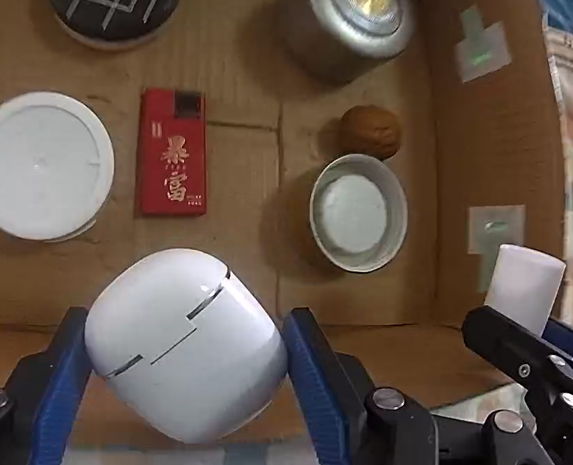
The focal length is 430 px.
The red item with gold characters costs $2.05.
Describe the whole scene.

A dark gripper with blue parts is at the bottom of the view, with a glossy white rounded object between its fingers. Beyond it is an open cardboard box holding a small red item with gold characters, a round white lidded container, a small open cup, a brown walnut-like object and a silvery metal container. Patterned fabric shows outside the box.

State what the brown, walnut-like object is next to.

It is next to the small round open cup inside the cardboard box.

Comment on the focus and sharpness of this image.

The image is slightly soft, with fine details looking a little blurred.

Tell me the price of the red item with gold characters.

$2.05

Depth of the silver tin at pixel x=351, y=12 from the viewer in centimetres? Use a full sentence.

Along the camera's viewing axis, the silver tin at pixel x=351, y=12 is 20.2 centimeters out.

